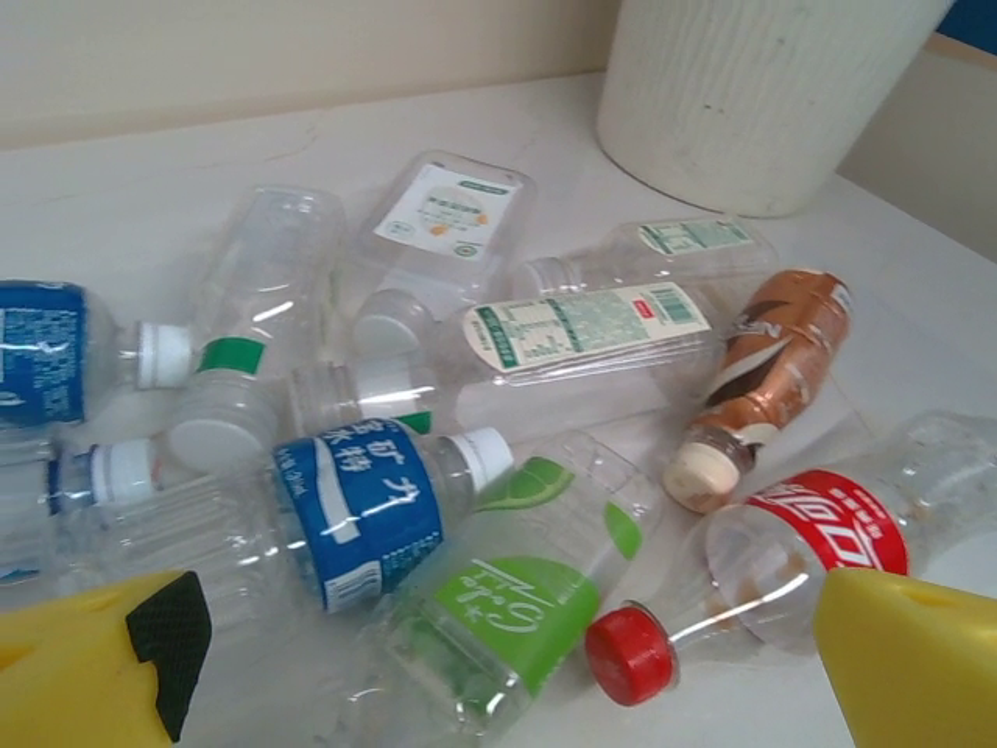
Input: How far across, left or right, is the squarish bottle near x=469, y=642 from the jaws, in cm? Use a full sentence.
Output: The lateral move that lines the hand up with the squarish bottle near x=469, y=642 is 1.1 centimetres left.
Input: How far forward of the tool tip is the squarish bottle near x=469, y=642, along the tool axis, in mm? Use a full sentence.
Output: Measured along the approach axis, the fingertips are short of the squarish bottle near x=469, y=642 by 62 millimetres.
